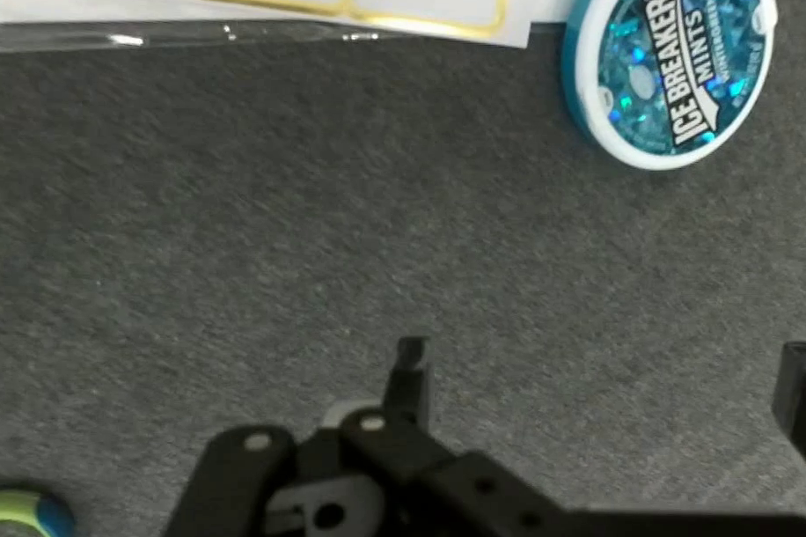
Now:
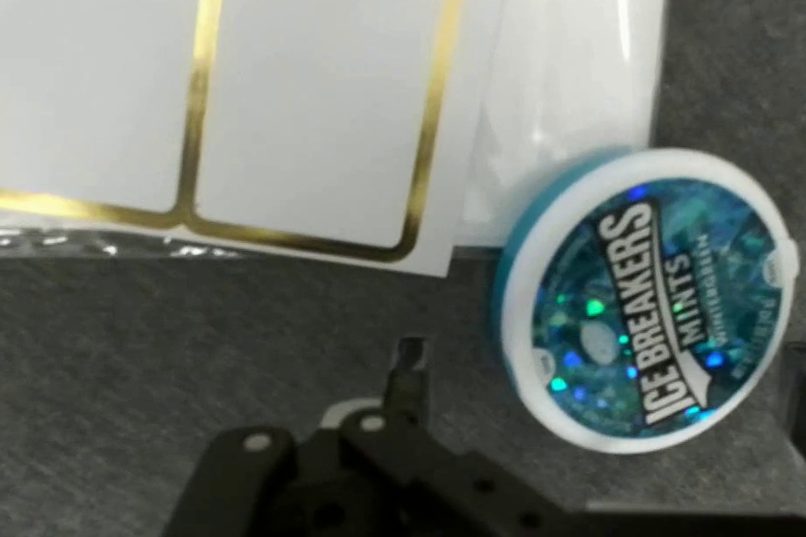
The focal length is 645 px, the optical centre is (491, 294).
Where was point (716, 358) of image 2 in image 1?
[722, 92]
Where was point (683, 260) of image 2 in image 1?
[697, 15]
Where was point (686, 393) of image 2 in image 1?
[702, 120]
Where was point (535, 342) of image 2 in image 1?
[600, 82]
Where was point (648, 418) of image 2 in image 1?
[676, 140]
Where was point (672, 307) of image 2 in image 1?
[691, 53]
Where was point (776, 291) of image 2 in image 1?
[761, 37]
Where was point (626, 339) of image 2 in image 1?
[660, 79]
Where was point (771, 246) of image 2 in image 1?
[757, 0]
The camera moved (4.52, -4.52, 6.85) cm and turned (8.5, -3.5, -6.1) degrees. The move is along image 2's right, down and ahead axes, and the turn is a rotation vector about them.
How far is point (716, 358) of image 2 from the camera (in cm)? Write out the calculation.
In image 1: (722, 92)
Lens distortion: small
Without the rotation = (722, 92) rotated by (-8.5, 3.5, 6.1) degrees = (774, 217)
Parallax in y = 217 - 358 = -141 px
Pixels from centre = 217 - 294 = -77 px
Depth = (focal length * move down - pixels from centre * move ahead) / parallax = (645 * (-4.52) - (-77) * 6.85) / (-141) = (-2915.4 - (-527.45)) / (-141) = -2387.95 / (-141) = 16.9 cm
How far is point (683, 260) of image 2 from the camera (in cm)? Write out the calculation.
In image 1: (697, 15)
Lens distortion: small
Without the rotation = (697, 15) rotated by (-8.5, 3.5, 6.1) degrees = (753, 142)
Parallax in y = 142 - 260 = -118 px
Pixels from centre = 142 - 294 = -152 px
Depth = (focal length * move down - pixels from centre * move ahead) / parallax = (645 * (-4.52) - (-152) * 6.85) / (-118) = (-2915.4 - (-1041.2)) / (-118) = -1874.2 / (-118) = 15.9 cm
